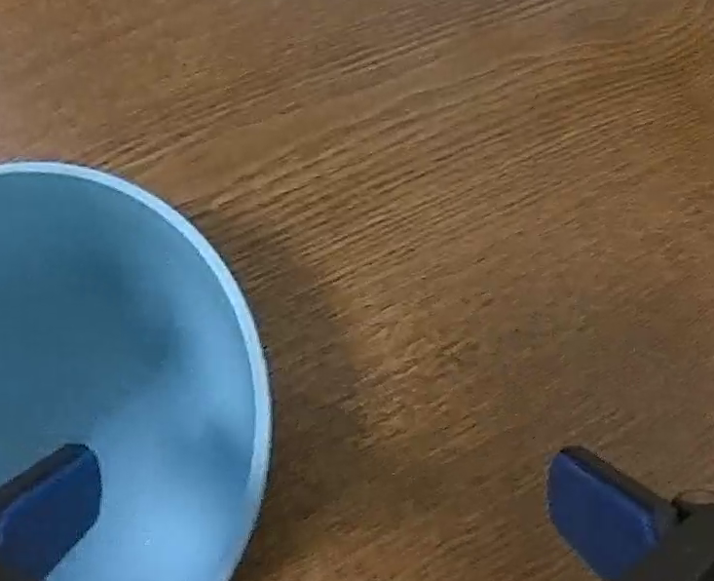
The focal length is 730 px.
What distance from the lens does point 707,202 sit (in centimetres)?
27.5

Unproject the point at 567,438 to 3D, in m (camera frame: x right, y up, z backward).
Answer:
(0.071, -0.049, -0.233)

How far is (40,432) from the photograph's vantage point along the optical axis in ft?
0.72

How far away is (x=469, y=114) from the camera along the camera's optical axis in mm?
288

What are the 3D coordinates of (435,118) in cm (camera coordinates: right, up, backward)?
(3.2, 6.9, -28.6)

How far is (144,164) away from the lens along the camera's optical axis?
0.893 feet

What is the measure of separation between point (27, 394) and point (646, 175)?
0.25m

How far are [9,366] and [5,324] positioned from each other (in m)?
0.01

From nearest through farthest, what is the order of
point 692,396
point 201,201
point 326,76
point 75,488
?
point 75,488 < point 692,396 < point 201,201 < point 326,76

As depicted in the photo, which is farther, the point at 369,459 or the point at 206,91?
the point at 206,91

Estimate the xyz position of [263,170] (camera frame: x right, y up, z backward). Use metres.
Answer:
(-0.036, 0.046, -0.272)

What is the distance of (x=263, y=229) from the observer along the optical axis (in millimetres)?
262

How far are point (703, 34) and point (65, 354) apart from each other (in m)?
0.32

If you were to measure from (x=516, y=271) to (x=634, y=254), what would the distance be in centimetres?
4.9

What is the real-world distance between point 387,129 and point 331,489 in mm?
141

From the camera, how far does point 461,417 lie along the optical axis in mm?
235

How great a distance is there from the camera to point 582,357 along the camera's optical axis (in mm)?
245

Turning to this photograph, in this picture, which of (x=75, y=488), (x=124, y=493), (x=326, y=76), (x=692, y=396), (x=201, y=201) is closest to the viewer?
(x=75, y=488)

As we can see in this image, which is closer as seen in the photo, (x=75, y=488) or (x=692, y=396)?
(x=75, y=488)

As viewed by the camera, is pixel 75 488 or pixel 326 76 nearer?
pixel 75 488

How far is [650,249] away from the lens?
0.868ft

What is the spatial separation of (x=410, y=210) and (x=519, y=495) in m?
0.11

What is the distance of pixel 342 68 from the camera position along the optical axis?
29.6cm
